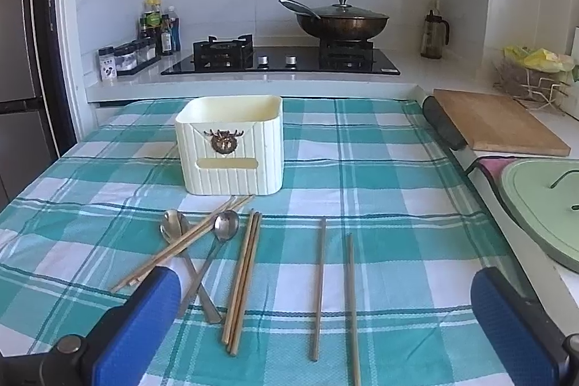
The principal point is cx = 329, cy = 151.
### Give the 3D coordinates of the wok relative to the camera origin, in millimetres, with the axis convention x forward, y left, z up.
(1023, -51, 436)

